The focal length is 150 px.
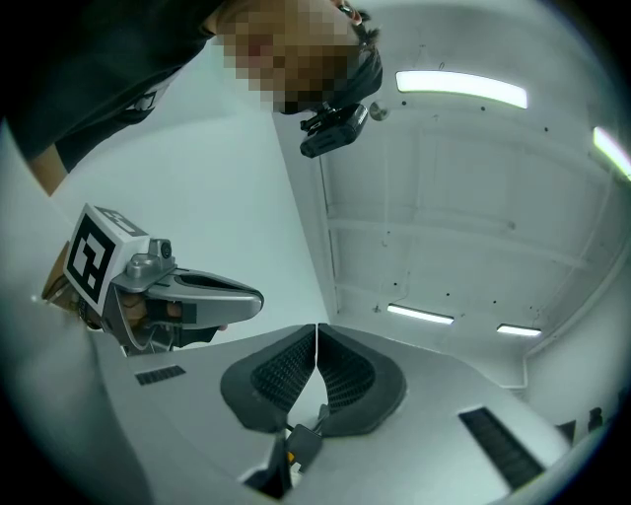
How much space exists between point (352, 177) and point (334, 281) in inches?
86.25

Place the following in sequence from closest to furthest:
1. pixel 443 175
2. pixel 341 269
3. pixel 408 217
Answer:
pixel 443 175
pixel 408 217
pixel 341 269

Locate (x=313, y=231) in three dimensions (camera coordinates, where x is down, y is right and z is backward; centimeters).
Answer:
(-33.5, -6.1, -246.2)

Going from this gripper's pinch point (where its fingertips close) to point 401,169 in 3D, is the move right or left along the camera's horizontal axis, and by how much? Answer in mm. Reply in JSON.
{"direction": "right", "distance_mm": 1156}

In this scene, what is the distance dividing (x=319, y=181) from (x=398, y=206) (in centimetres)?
125.0

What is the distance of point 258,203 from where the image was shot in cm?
113.0

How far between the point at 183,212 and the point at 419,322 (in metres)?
4.151

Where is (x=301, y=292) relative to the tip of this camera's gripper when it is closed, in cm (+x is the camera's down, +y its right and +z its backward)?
(48.0, -19.4, -178.5)

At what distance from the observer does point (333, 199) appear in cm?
245.4

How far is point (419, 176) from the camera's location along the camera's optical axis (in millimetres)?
1626

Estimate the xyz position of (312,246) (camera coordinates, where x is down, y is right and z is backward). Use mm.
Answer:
(-92, -79, -2542)

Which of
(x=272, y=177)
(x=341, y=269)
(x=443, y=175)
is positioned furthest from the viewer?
(x=341, y=269)

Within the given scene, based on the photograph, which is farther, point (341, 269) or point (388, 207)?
point (341, 269)

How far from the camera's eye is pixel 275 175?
1275 mm

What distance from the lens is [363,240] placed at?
2.600 metres

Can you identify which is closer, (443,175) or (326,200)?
(443,175)

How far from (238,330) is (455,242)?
291.8cm

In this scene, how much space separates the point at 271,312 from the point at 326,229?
1.686 m

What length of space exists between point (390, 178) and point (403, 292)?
2.196m

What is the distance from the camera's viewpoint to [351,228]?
2437 mm

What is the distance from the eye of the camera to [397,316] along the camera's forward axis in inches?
120.43

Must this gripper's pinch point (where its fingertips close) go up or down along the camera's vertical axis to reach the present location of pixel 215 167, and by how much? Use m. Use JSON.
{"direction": "up", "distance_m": 0.580}

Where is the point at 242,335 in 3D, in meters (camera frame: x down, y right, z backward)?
(0.687, -0.607, -1.047)

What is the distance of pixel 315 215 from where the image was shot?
7.793ft

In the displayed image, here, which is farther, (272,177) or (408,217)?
(408,217)

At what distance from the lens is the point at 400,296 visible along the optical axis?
9.277ft

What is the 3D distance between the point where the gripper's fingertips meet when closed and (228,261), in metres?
1.014
